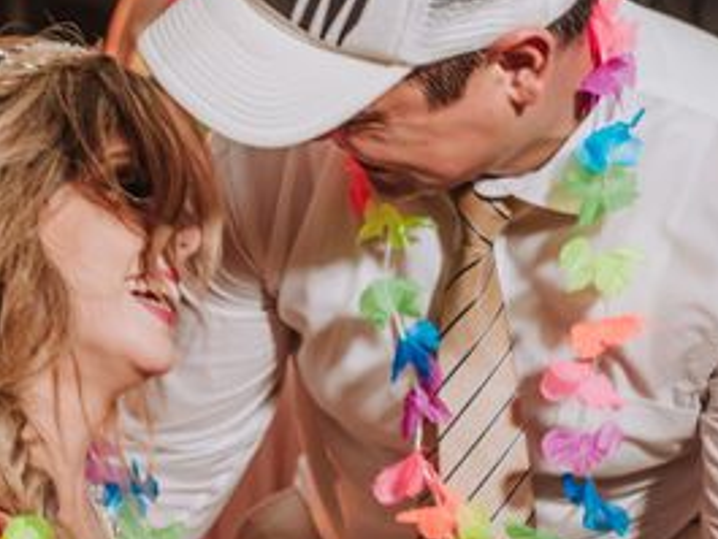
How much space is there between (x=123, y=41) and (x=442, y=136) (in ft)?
6.08

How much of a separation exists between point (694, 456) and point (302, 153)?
1.54ft

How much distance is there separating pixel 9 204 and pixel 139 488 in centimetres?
38

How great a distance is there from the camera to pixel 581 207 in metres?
1.57

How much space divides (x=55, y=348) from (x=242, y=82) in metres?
0.26

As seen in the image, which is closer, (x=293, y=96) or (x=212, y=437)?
(x=293, y=96)

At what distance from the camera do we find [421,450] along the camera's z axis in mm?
1606

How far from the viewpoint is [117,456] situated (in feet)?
5.32

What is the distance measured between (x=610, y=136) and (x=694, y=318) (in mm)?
173

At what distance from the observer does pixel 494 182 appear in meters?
1.60

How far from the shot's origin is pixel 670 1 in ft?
8.45

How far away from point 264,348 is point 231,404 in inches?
2.5

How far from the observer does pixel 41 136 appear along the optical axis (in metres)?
1.34

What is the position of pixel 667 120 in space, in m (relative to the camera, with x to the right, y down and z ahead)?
(0.27, -0.13, 1.58)

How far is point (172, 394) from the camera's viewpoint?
1.73 metres

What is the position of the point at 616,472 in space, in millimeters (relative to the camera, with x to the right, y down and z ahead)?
(232, 183, 1650)

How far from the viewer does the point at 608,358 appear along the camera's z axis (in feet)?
5.26

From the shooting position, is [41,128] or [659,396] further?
[659,396]

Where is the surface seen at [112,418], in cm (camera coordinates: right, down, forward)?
(-20, 12, 146)

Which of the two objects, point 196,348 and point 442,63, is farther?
point 196,348

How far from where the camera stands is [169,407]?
5.68 ft
